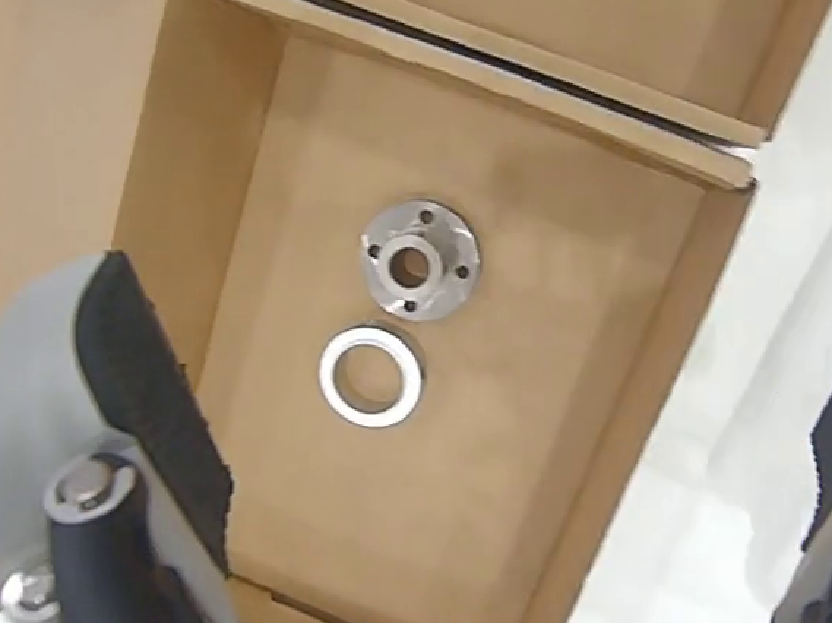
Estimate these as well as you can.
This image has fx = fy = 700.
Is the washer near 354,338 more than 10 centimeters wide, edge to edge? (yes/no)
no

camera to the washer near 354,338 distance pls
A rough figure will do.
33 centimeters

